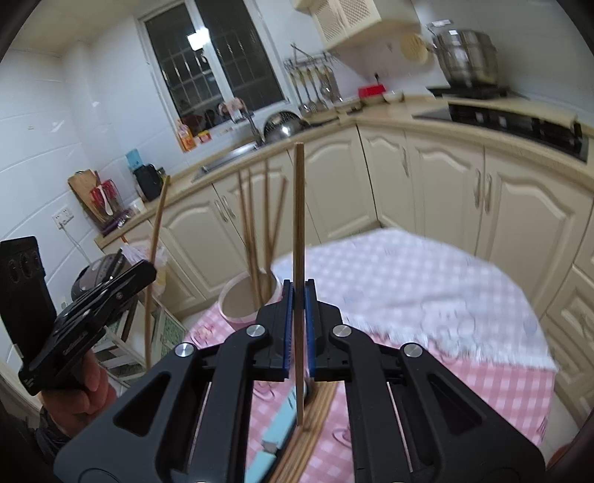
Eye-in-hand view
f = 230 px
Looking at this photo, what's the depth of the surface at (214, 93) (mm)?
~1428 millimetres.
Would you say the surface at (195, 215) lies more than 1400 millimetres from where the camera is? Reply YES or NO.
NO.
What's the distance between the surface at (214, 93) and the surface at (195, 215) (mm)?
~996 millimetres.
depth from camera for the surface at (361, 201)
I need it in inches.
~55.9 inches.
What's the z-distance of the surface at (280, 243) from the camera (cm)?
~137.2 centimetres.
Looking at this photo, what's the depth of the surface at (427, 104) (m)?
~1.008 metres.
